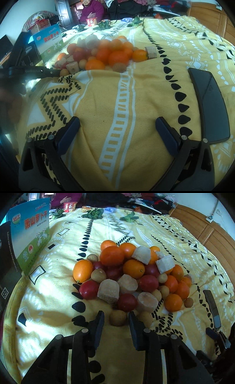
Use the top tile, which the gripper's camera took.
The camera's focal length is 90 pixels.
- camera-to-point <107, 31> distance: 465 mm
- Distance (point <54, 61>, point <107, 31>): 390 mm
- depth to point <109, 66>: 180 mm
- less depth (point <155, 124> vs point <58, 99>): point <155, 124>
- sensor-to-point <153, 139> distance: 82 mm
